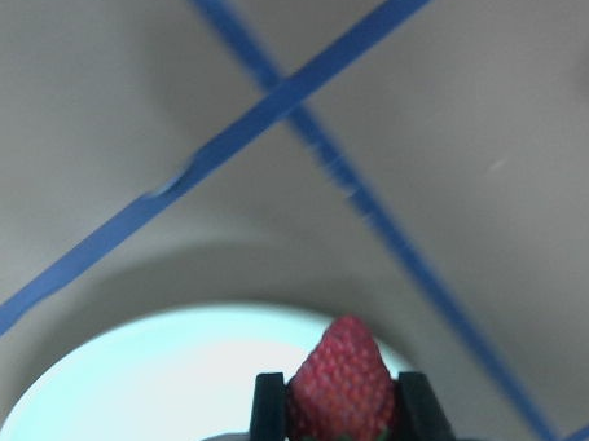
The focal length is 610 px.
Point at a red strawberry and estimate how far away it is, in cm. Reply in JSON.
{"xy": [343, 389], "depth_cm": 14.0}
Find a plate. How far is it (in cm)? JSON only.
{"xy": [165, 382], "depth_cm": 25.6}
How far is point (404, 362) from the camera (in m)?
0.273
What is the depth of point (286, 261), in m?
0.246
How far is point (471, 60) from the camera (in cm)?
21.8
